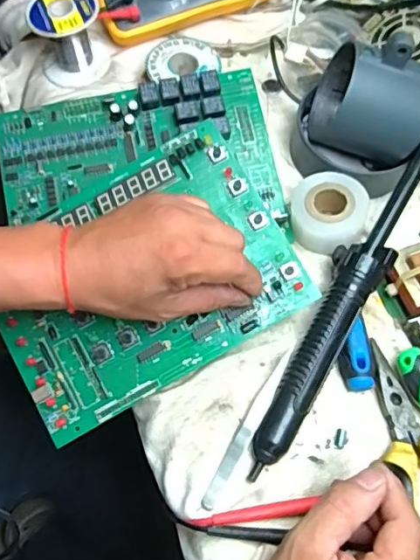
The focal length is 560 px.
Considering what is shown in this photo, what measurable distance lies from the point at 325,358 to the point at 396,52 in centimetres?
22.6

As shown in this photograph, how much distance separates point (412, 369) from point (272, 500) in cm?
13.2

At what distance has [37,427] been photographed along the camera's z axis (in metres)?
0.559

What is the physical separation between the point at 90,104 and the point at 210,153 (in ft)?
0.411

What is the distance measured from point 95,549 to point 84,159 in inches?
24.26

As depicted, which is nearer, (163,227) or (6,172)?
(163,227)

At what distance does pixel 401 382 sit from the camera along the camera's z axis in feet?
1.351

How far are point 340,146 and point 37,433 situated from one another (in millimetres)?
400

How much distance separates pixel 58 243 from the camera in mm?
351

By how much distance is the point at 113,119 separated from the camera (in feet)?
1.526

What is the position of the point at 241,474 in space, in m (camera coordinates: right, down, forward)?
(0.020, 0.132, 0.388)

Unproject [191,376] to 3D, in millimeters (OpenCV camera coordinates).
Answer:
(-14, 70, 412)

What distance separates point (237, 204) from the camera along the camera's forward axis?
418 millimetres

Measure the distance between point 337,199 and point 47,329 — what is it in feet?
0.815

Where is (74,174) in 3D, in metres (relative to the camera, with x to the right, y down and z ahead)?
(-0.114, -0.089, 0.456)

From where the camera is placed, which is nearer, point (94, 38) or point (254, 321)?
point (254, 321)

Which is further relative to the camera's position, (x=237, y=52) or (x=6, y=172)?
(x=237, y=52)

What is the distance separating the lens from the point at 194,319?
0.407 metres

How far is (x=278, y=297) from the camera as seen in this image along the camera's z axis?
16.12 inches

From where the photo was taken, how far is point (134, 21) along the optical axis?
20.29 inches

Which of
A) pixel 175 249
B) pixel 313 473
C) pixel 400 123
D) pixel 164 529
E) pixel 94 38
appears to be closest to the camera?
pixel 175 249

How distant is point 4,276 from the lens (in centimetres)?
34.1

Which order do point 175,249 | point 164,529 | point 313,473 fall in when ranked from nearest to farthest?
point 175,249
point 313,473
point 164,529
